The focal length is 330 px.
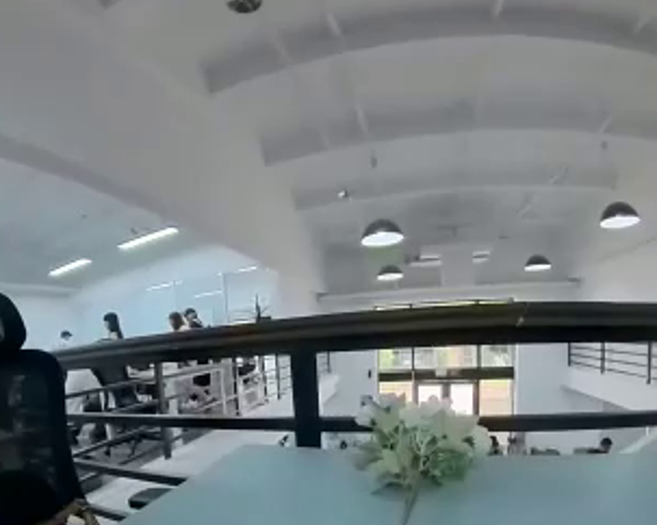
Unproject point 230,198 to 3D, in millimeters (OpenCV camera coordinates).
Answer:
(-1198, -846, 4179)

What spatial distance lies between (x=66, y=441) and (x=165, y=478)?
1.038ft

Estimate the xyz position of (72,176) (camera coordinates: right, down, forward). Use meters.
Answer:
(-1.652, -0.702, 1.897)

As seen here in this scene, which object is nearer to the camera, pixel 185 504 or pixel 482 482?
pixel 185 504

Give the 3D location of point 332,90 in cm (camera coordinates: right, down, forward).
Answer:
(9.2, -203.9, 397.9)

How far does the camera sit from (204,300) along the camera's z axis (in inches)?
224.89

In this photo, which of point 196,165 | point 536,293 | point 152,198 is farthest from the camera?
point 536,293

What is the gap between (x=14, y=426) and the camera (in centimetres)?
44.9

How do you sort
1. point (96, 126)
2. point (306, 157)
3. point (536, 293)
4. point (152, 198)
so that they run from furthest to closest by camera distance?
point (536, 293) > point (306, 157) > point (152, 198) > point (96, 126)

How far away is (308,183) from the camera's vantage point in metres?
5.67

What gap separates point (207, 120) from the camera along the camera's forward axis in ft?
12.47

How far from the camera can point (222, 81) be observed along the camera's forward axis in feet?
11.54

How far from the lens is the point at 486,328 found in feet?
2.06

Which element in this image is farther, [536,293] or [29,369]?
[536,293]

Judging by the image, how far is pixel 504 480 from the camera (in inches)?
15.94

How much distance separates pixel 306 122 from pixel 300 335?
168.19 inches

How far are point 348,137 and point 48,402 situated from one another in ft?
15.46

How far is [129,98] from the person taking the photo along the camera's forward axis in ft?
8.22

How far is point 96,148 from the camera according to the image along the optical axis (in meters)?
2.05

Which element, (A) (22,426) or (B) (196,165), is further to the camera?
(B) (196,165)

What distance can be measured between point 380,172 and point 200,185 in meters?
3.00

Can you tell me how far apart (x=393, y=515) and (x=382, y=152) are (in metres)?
5.14

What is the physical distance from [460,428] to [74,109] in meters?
2.73
